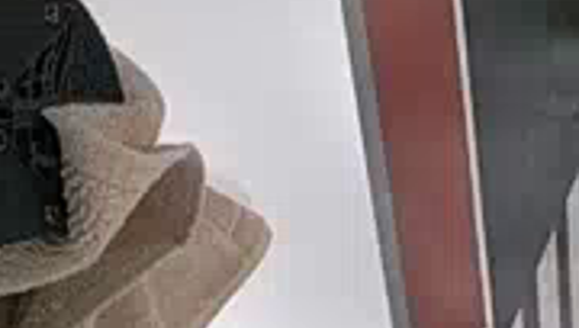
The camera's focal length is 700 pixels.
<question>Tell me if the point at column 307, row 159 is farther away than the point at column 400, row 82.</question>
<answer>nope</answer>
<question>Tell me if the point at column 570, row 175 is farther away than the point at column 291, row 88.</question>
<answer>yep</answer>
<question>Tell me if the point at column 284, row 188 is farther away than the point at column 377, row 155.</question>
<answer>nope</answer>
<question>please estimate depth for the point at column 558, row 200
Say it as you would aloud.</question>
<answer>four hundred ninety-nine centimetres</answer>
